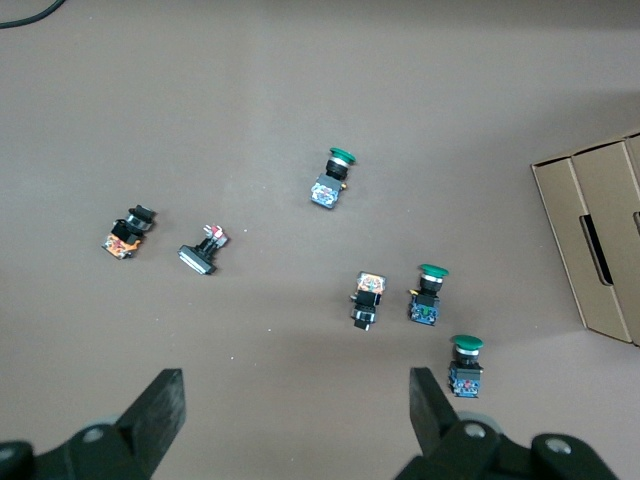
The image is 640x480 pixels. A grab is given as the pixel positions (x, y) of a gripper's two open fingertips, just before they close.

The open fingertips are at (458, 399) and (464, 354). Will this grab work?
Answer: No

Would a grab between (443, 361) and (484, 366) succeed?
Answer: Yes

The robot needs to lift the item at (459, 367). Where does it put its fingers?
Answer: [[450, 393], [476, 334]]

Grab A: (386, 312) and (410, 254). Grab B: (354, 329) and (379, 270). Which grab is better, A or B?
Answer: B

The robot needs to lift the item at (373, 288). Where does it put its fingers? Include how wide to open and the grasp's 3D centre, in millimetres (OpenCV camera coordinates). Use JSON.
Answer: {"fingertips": [[345, 294], [384, 305]], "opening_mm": 57, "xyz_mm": [59, 81, 539]}

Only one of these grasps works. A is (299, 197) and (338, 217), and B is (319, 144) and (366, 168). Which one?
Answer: B

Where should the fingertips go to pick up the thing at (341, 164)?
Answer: [[315, 171], [352, 188]]

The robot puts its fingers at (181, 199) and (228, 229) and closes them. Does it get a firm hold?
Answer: No

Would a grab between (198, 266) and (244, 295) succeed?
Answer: No

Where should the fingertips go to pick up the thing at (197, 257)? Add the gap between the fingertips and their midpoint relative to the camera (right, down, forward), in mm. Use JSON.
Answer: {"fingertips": [[183, 233], [229, 265]], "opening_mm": 79, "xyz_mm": [-163, 11, 542]}

